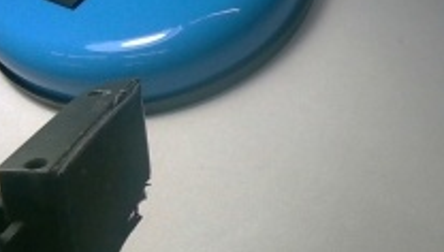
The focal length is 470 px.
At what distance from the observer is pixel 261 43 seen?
0.17 metres

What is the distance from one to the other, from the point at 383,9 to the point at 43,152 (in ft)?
0.47

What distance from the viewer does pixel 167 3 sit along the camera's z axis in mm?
162

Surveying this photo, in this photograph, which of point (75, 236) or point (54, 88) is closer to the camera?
point (75, 236)

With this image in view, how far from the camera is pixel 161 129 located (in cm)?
16.4

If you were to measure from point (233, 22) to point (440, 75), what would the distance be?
0.243ft

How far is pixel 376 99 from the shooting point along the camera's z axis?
153 millimetres

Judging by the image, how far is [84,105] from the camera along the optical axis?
0.09 metres

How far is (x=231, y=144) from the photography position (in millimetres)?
155

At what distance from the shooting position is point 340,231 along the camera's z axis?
0.436 ft

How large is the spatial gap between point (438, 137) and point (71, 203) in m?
0.12

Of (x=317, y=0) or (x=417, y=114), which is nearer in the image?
(x=417, y=114)

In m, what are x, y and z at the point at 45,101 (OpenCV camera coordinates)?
(-0.063, -0.009, 0.178)

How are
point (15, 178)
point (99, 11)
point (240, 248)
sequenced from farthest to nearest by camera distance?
1. point (99, 11)
2. point (240, 248)
3. point (15, 178)

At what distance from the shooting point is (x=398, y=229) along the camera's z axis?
0.13m

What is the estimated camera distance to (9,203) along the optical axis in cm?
6.9

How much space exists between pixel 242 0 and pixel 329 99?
1.77 inches

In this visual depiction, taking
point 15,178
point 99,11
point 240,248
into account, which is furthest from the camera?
point 99,11

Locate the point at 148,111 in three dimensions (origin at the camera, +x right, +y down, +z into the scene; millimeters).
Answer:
(-25, -5, 167)

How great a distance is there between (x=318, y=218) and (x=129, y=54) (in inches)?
3.17

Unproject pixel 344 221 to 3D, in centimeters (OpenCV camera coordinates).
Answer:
(3.6, 2.8, 13.4)

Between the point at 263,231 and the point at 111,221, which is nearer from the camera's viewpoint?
the point at 111,221

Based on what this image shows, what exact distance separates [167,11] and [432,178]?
102 mm
